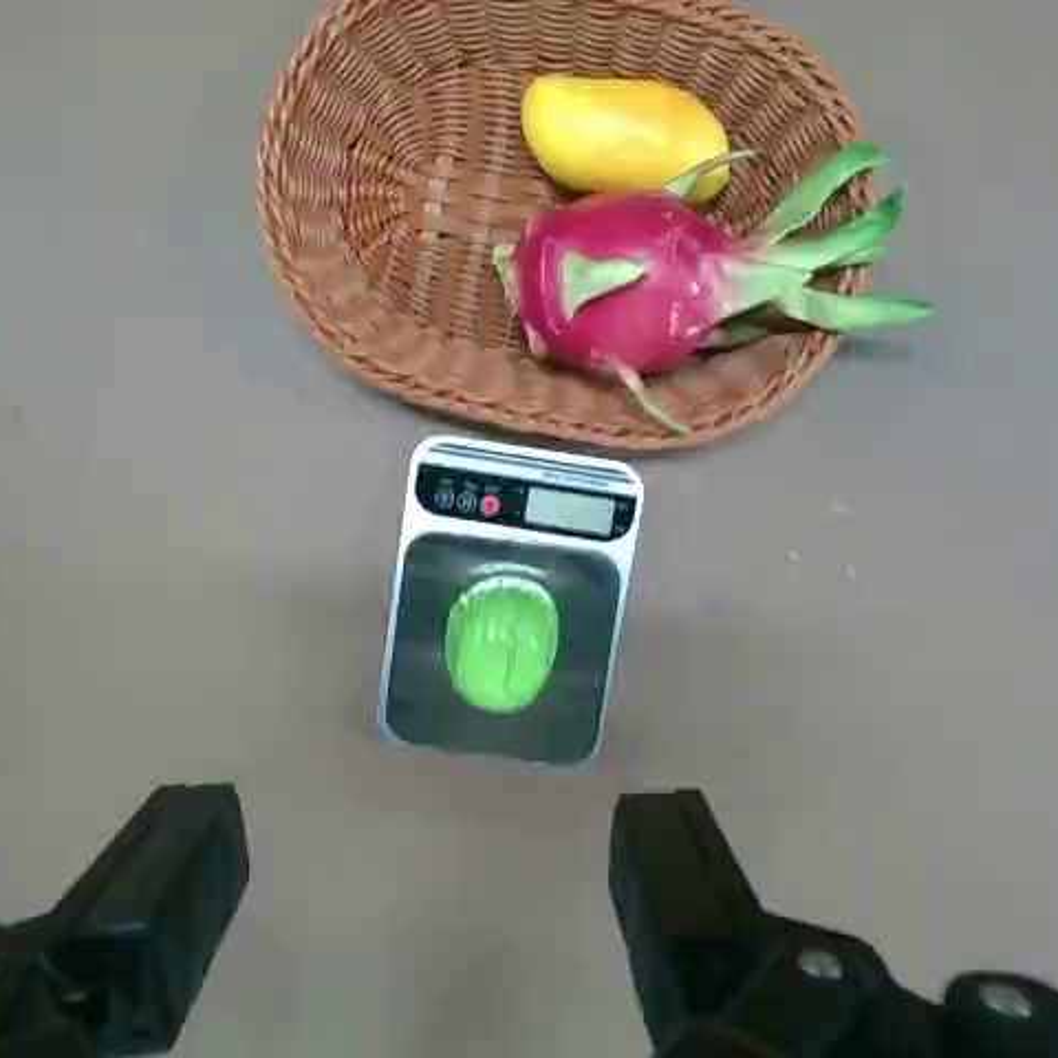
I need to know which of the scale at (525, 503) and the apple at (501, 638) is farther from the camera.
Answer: the scale
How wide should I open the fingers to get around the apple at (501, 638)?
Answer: 6.4cm
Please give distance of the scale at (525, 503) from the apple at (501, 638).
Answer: 10.5cm
